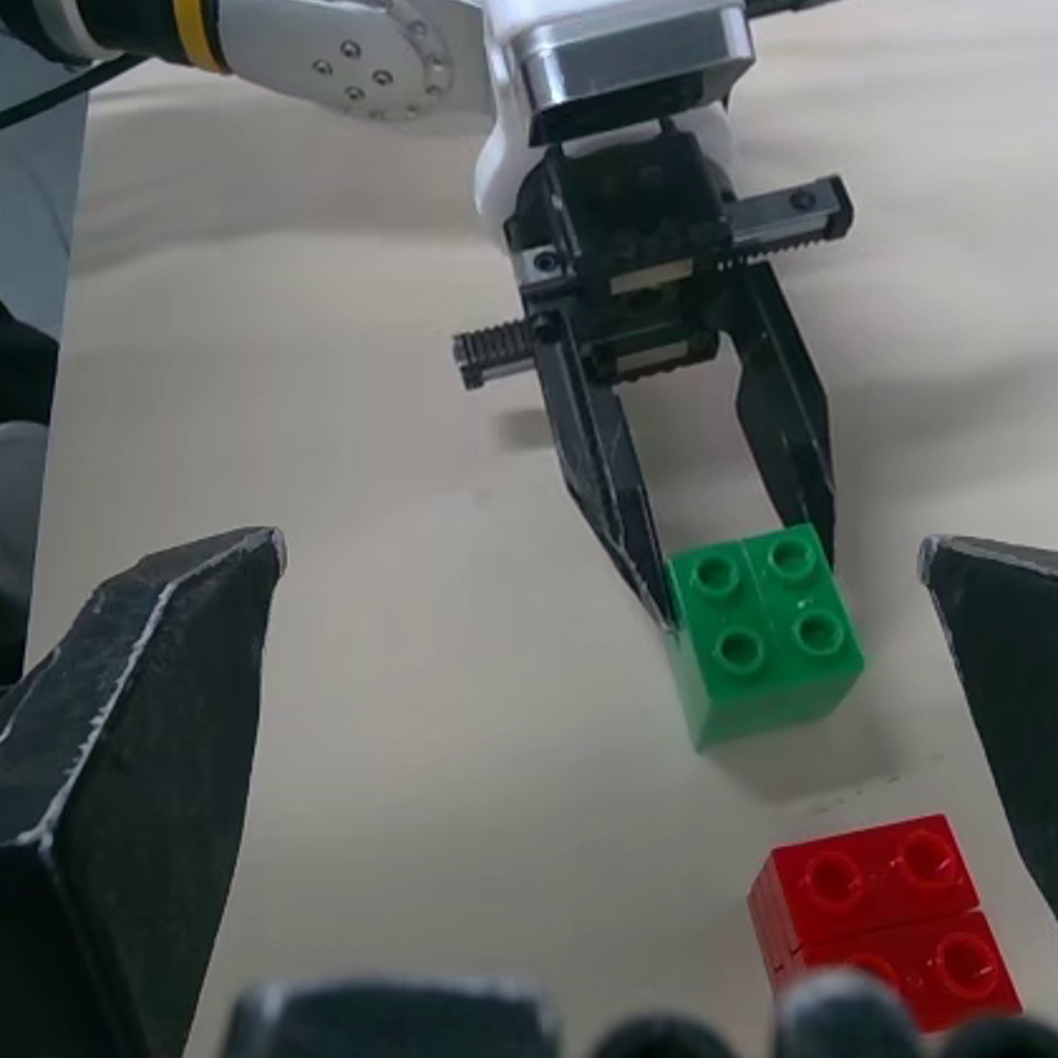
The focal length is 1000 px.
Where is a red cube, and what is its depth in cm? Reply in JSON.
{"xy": [882, 920], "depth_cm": 15.9}
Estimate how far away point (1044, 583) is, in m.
0.082
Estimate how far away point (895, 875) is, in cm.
16.2
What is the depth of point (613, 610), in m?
0.224
